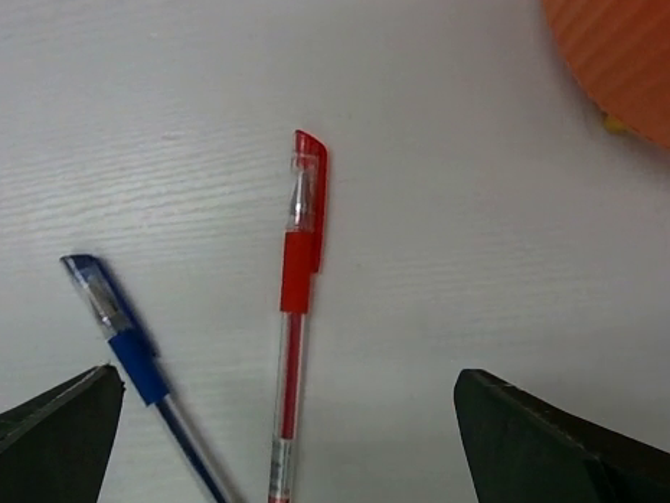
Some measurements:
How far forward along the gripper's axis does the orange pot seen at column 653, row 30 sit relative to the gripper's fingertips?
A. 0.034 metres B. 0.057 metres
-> B. 0.057 metres
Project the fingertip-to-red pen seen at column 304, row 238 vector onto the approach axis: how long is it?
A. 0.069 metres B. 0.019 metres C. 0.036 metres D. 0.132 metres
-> A. 0.069 metres
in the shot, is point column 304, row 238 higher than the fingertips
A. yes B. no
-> A. yes
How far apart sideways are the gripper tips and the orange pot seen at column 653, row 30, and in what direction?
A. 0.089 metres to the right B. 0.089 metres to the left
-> A. 0.089 metres to the right
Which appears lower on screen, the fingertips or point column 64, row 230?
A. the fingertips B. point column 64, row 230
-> A. the fingertips
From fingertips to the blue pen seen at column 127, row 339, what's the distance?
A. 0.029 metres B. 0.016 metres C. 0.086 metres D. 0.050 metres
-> C. 0.086 metres
